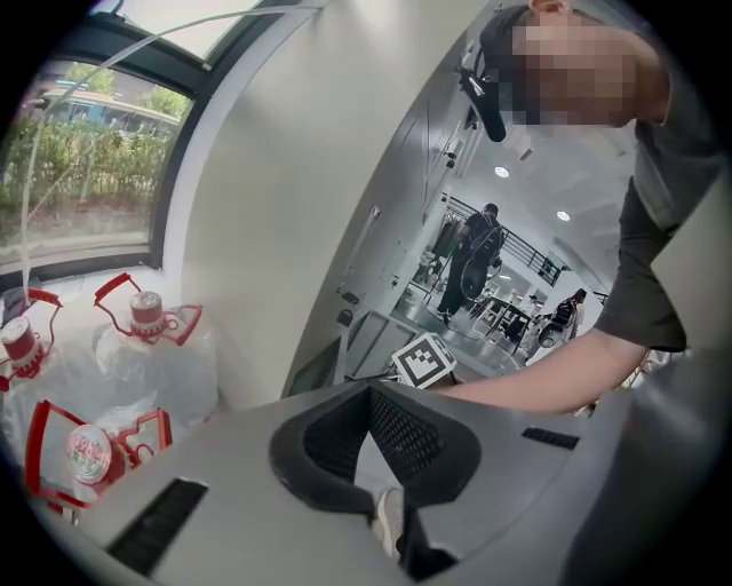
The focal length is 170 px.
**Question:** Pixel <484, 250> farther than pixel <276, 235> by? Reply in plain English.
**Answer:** 187.8 centimeters, approximately.

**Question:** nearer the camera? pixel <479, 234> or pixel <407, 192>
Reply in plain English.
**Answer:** Pixel <407, 192> is nearer the lens.

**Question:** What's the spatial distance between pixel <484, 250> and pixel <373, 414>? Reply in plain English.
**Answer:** It's about 271.9 centimeters.

